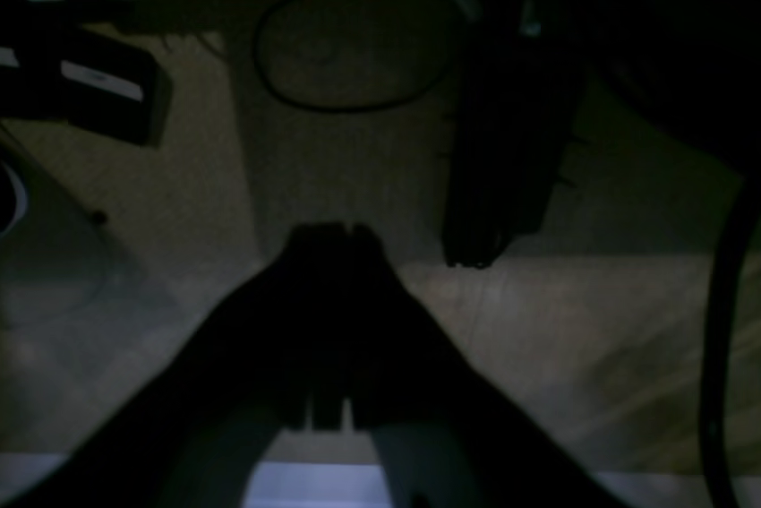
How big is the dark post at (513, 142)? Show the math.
Real span ~ 26.3 cm
Opposite edges: (496, 256), (529, 38)
Span in pixels = sqrt((529 - 496)**2 + (256 - 38)**2) = 220 px
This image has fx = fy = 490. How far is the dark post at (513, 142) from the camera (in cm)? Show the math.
Depth = focal length * real span / span in pixels = 490 * 26.3 / 220 = 58.6 cm
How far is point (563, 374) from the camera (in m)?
0.853
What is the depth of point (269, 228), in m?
0.673
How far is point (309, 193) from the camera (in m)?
0.633
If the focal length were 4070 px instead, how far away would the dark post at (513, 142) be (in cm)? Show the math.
Depth = focal length * real span / span in pixels = 4070 * 26.3 / 220 = 486.6 cm
